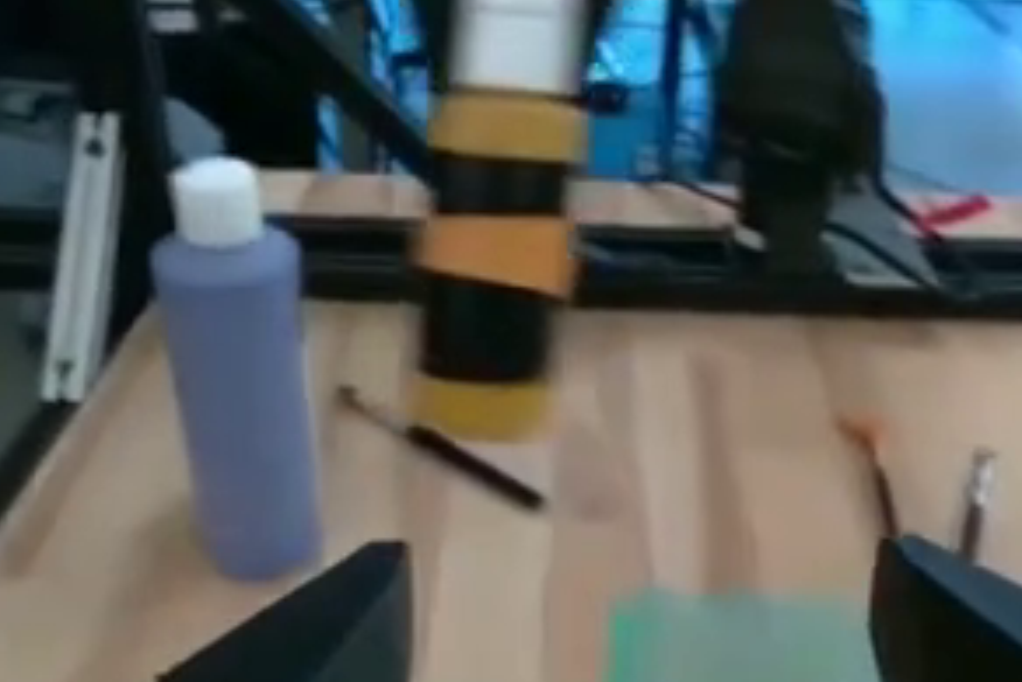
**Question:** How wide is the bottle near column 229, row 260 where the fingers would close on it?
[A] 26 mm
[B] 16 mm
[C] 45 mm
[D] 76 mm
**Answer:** C

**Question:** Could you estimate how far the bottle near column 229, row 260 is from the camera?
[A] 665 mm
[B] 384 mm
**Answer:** B

